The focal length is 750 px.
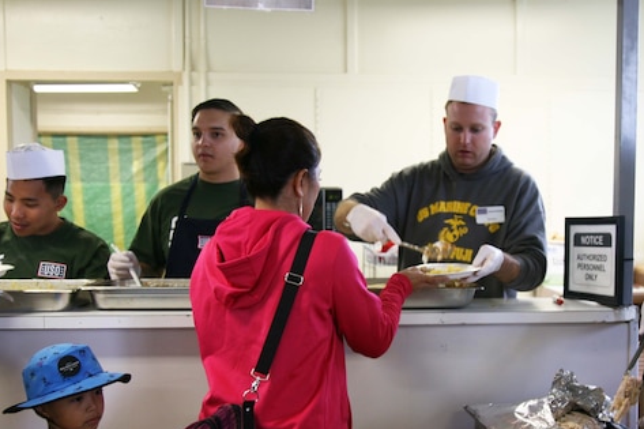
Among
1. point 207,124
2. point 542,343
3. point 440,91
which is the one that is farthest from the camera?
point 440,91

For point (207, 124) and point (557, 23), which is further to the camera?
point (557, 23)

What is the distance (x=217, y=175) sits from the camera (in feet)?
10.1

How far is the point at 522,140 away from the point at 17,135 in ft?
13.5

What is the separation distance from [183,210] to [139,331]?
896 millimetres

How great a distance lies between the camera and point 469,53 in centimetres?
619

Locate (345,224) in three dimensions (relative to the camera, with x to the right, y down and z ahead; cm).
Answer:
(8, 3, 265)

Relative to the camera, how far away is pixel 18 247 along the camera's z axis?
2.87 m

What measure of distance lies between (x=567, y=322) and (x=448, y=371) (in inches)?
15.0

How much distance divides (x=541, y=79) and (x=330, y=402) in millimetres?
5104

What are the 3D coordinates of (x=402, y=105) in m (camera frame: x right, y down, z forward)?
(0.66, -0.89, 6.20)

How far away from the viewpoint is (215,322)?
1674 mm

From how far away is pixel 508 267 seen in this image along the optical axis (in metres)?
2.30

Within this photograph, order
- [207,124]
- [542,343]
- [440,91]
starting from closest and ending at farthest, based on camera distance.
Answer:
1. [542,343]
2. [207,124]
3. [440,91]

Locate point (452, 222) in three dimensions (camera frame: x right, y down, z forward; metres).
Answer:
(0.48, 0.03, 2.73)

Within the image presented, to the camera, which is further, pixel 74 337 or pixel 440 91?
pixel 440 91

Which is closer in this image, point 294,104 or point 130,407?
point 130,407

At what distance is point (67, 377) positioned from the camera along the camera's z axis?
187cm

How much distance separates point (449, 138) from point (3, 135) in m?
4.64

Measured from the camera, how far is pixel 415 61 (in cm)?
622

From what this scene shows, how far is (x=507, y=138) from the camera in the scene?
20.2 feet

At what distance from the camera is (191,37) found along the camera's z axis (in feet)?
20.5

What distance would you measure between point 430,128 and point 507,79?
0.75 metres
